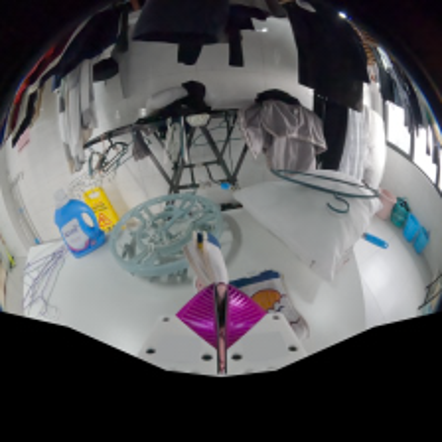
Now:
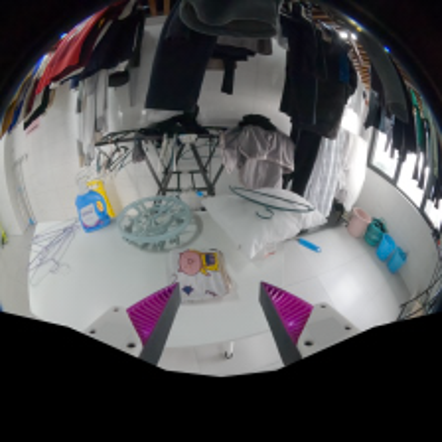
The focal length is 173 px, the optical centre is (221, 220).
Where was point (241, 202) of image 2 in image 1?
[298, 190]
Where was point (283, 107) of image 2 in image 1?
[302, 79]
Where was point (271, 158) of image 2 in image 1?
[301, 136]
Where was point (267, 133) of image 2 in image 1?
[292, 107]
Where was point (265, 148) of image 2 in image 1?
[294, 124]
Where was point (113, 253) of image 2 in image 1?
[110, 290]
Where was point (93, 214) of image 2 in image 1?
[79, 232]
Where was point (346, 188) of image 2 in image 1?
[371, 167]
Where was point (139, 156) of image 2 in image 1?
[140, 151]
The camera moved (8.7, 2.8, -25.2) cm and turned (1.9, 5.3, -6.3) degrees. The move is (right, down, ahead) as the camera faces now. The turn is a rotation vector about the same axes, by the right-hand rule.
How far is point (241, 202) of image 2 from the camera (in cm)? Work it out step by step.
In image 1: (298, 190)
Lens distortion: too large to triangulate
Depth ≈ 68.7 cm
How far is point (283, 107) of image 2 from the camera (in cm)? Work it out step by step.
In image 1: (302, 79)
Lens distortion: too large to triangulate
Depth ≈ 108.6 cm
